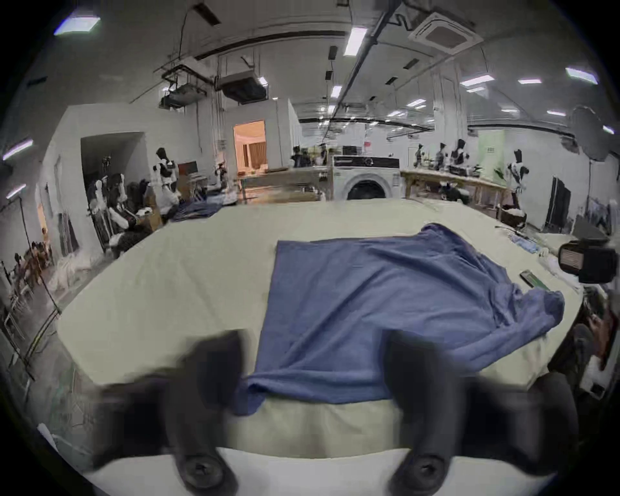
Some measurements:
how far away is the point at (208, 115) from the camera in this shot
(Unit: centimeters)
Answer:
423.7 cm, roughly.
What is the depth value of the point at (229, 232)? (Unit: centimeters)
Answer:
That's 66.0 cm.
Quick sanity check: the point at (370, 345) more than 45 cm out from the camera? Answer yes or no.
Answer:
no
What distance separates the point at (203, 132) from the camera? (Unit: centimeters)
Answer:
I'd estimate 449.2 cm.
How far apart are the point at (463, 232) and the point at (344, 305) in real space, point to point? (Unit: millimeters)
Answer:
About 630 mm, straight-line.
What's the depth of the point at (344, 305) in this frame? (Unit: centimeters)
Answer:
It's roughly 30.2 cm from the lens.
